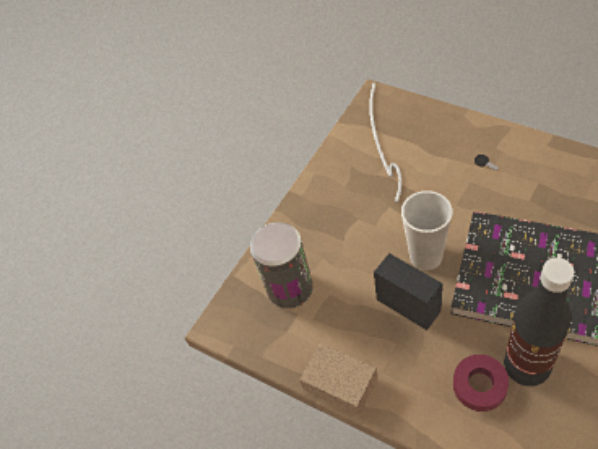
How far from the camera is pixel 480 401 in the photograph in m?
0.786

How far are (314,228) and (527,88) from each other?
1.314 meters

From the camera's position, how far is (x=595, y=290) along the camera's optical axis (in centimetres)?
84.2

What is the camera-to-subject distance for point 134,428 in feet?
5.196

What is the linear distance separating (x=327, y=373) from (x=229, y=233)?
1.087m

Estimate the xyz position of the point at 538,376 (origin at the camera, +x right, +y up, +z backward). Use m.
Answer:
(0.291, -0.185, -0.779)

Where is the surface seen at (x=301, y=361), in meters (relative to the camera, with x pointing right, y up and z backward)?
(0.004, -0.182, -0.874)

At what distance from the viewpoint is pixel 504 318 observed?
84.0cm

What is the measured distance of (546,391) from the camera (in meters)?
0.798

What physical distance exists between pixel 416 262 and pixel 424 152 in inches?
8.68

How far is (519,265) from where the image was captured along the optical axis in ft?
2.889

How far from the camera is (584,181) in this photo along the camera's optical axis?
0.969 m

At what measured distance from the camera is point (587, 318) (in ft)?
2.696

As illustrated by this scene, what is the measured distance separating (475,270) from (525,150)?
254mm
